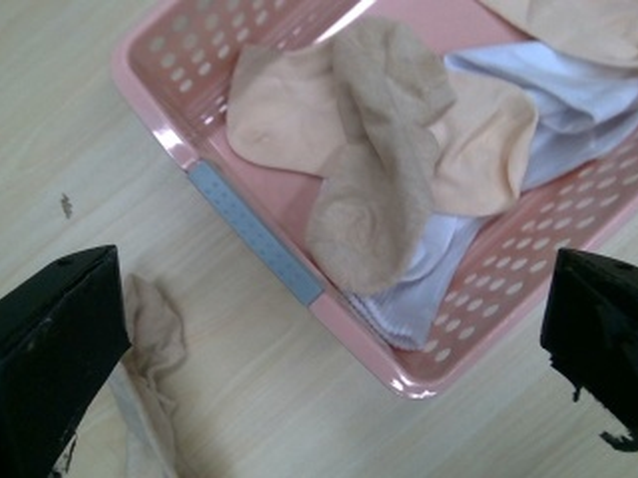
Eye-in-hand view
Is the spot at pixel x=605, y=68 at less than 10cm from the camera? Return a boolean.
false
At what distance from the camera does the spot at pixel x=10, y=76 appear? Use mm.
Roughly 269mm from the viewpoint.
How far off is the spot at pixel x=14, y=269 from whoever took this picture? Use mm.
Around 265mm.
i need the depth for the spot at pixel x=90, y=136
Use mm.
Approximately 270mm.
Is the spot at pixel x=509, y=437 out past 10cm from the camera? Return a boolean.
true
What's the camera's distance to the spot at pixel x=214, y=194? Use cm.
18.7cm.
